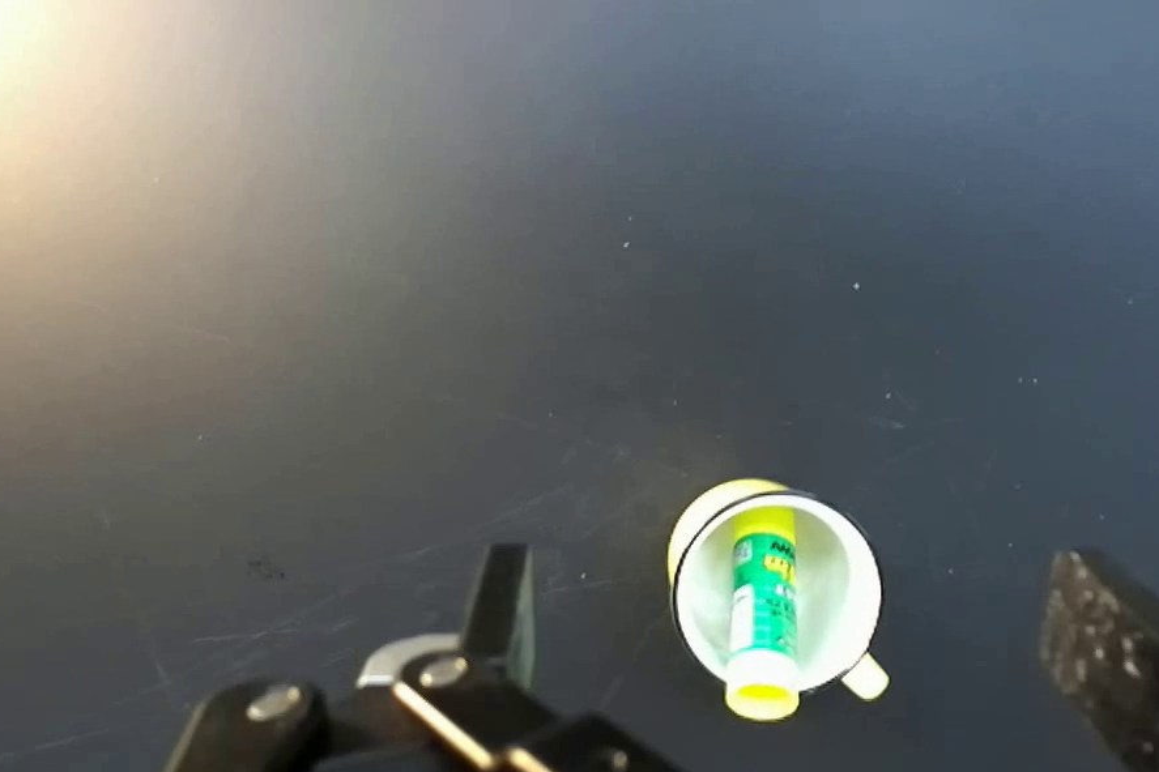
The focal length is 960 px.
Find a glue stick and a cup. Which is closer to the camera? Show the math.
Glue stick: pixel (763, 677), depth ≈ 40.3 cm
Cup: pixel (839, 583), depth ≈ 45.0 cm
Comparison: 40.3 < 45.0
Closer: glue stick
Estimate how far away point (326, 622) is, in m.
0.511
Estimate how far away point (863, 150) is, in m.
0.489
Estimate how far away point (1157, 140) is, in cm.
49.3
